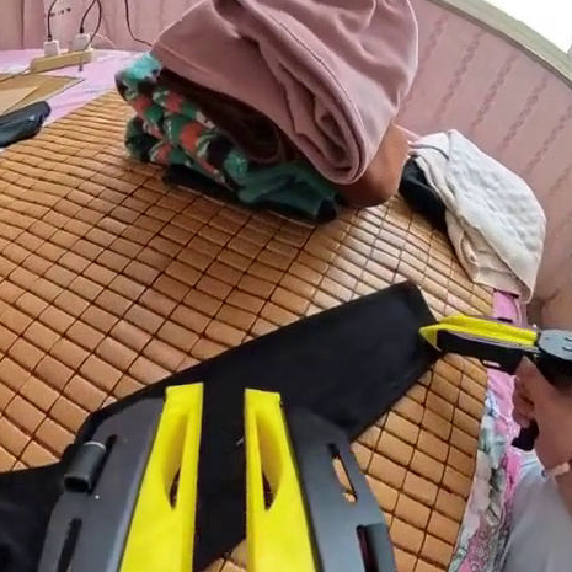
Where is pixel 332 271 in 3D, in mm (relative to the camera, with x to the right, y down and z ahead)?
(56, -19, 421)

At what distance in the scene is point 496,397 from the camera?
0.375 metres

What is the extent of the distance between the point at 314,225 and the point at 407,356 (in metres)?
0.206

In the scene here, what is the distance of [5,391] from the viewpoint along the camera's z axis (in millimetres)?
237

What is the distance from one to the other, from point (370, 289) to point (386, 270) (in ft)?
0.162

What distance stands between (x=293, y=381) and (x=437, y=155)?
50.6 centimetres

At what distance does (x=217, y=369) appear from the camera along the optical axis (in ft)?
0.979

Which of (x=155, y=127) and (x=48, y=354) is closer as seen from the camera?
(x=48, y=354)

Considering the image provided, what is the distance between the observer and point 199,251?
39.3cm

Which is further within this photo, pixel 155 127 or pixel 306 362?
pixel 155 127

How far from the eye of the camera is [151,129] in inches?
17.38

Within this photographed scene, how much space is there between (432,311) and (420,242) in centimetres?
12.7

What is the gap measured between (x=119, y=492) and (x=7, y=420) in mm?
266

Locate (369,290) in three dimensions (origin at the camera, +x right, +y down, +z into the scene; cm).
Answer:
(10.0, 0.3, 41.7)

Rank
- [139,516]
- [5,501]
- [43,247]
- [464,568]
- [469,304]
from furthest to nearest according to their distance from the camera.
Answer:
[469,304] > [43,247] > [464,568] > [5,501] > [139,516]

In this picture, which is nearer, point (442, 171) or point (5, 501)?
point (5, 501)

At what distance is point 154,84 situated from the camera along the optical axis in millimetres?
380

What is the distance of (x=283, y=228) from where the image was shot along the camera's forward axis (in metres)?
0.451

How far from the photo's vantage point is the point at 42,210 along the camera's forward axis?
390mm

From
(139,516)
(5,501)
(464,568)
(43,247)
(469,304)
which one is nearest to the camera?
(139,516)

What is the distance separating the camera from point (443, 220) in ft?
1.798

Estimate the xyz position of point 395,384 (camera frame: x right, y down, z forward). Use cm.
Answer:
(11.3, 9.4, 33.6)

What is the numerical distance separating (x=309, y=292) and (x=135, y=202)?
0.822 ft
